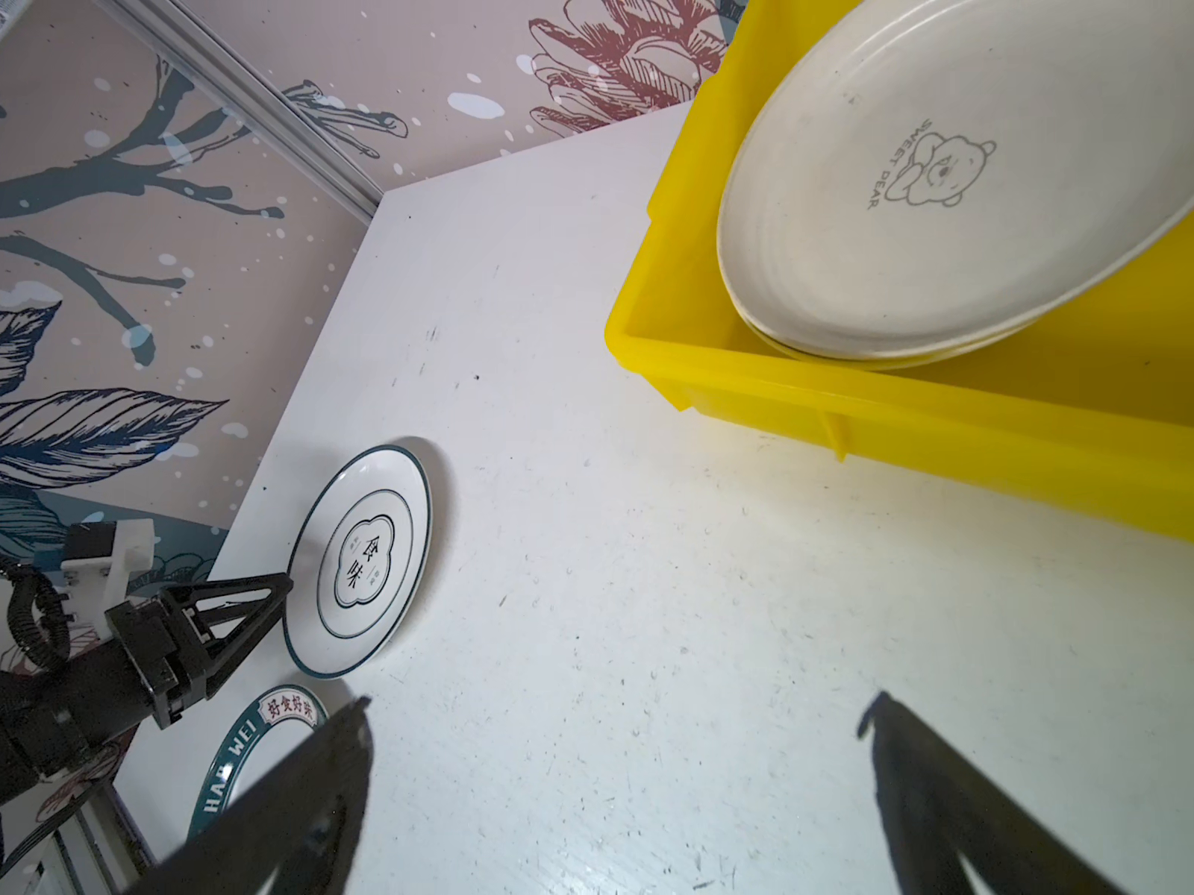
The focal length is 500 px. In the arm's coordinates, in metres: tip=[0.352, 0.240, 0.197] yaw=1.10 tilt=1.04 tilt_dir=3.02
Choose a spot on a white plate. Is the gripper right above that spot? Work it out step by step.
White plate: at (359, 554)
Going straight down, the gripper lands at: (815, 721)
Offset right in the image: about -0.363 m
Offset up in the image: about 0.123 m
Image right, in the arm's axes = (cos(yaw), sin(yaw)) = (cos(1.10), sin(1.10)) = (0.454, 0.891)
Image up, in the arm's axes = (-sin(yaw), cos(yaw)) = (-0.891, 0.454)
Move = offset right * image right + offset up * image up = -0.363 * (0.454, 0.891) + 0.123 * (-0.891, 0.454) = (-0.274, -0.268) m
Target = tip + move = (0.352, 0.240) + (-0.274, -0.268) = (0.078, -0.028) m
Distance to move = sqrt((-0.274)^2 + (-0.268)^2) = 0.383 m
Lined up (within 0.02 m)? 0.383 >= 0.02, so no
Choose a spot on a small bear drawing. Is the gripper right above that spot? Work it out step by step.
Small bear drawing: at (946, 165)
Going straight down, the gripper lands at: (815, 721)
Offset right in the image: about 0.106 m
Offset up in the image: about 0.203 m
Image right, in the arm's axes = (cos(yaw), sin(yaw)) = (cos(1.10), sin(1.10)) = (0.454, 0.891)
Image up, in the arm's axes = (-sin(yaw), cos(yaw)) = (-0.891, 0.454)
Move = offset right * image right + offset up * image up = 0.106 * (0.454, 0.891) + 0.203 * (-0.891, 0.454) = (-0.133, 0.187) m
Target = tip + move = (0.352, 0.240) + (-0.133, 0.187) = (0.219, 0.427) m
Distance to move = sqrt((-0.133)^2 + 0.187^2) = 0.229 m
Lined up (within 0.02 m)? 0.229 >= 0.02, so no
